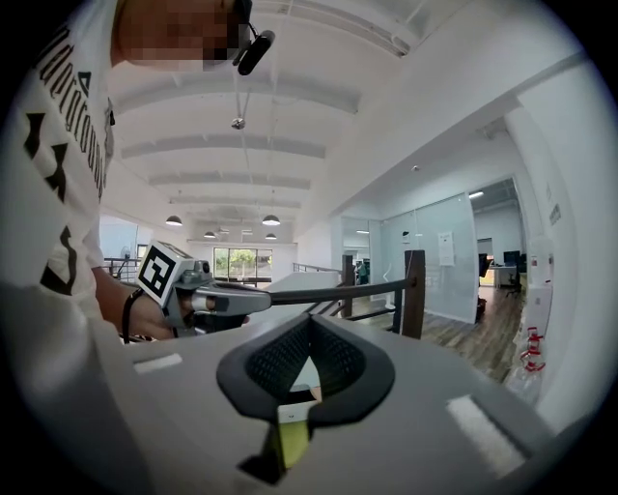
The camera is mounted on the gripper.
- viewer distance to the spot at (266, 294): 0.19 m
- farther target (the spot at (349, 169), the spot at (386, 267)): the spot at (386, 267)
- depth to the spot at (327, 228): 3.79 m
